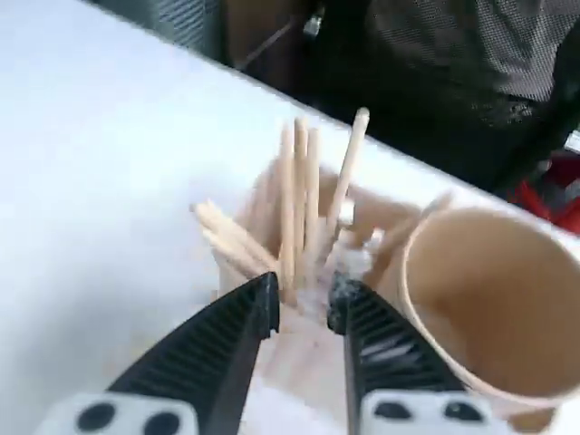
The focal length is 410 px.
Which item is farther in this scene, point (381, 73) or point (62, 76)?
point (381, 73)

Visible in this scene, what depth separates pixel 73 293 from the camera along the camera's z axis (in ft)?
0.965

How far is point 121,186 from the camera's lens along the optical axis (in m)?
0.350

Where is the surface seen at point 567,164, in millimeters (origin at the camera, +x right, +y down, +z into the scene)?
(908, -180, 1383)

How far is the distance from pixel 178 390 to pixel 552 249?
0.491 feet

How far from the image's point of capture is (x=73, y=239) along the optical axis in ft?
1.036

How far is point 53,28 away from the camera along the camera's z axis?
0.437m

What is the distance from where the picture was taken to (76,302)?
0.291 meters

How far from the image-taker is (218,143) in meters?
0.396

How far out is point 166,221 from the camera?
1.114 ft

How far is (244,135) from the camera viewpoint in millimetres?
408

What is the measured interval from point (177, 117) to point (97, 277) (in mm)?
178

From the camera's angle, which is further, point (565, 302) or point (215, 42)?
point (215, 42)

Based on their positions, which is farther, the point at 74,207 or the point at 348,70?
the point at 348,70

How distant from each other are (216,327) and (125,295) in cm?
22.2

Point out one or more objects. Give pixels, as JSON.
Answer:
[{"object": "chopsticks", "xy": [298, 199]}]

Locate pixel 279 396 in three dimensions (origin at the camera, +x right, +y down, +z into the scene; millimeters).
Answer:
(-13, 123, 282)

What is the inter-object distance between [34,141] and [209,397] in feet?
1.182
